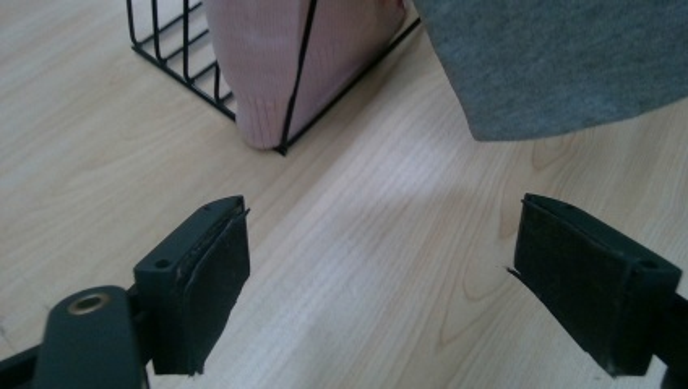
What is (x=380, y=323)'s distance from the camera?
18.3cm

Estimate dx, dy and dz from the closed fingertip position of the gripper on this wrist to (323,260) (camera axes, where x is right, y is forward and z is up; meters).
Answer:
(-0.021, 0.085, -0.029)

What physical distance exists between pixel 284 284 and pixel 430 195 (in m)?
0.102

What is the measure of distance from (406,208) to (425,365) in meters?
0.086

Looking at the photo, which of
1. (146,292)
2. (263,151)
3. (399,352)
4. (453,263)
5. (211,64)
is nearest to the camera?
(146,292)

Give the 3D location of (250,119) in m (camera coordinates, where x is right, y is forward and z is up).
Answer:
(-0.055, 0.206, 0.044)

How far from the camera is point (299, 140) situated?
0.772ft

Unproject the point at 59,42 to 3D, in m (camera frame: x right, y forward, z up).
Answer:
(-0.226, 0.277, 0.120)

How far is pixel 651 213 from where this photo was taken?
211 millimetres

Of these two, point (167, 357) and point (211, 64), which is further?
point (211, 64)

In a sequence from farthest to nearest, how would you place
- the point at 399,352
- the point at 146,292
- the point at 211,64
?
the point at 211,64
the point at 399,352
the point at 146,292

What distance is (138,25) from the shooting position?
0.933 ft

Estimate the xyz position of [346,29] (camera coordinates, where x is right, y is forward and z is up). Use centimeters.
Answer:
(0.1, 21.2, 10.0)

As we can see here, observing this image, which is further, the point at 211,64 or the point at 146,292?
the point at 211,64

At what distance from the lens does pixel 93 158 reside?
0.749 ft

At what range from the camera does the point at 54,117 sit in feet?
0.798

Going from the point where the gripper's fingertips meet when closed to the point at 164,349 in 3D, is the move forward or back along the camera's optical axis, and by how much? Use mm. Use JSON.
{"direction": "back", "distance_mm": 47}

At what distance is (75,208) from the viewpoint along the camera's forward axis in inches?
8.35

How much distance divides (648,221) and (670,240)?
0.015 m

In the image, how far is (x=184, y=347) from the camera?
67 mm

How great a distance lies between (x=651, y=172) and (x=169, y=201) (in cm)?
30.5

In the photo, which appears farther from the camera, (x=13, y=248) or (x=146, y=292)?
(x=13, y=248)

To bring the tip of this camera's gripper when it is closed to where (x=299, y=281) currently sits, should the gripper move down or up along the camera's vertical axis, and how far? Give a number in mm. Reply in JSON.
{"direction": "down", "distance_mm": 40}

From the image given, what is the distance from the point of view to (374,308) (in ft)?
0.612

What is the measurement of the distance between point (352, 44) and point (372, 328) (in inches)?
6.81

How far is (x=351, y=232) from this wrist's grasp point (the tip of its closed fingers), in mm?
94

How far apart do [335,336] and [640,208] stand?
0.199m
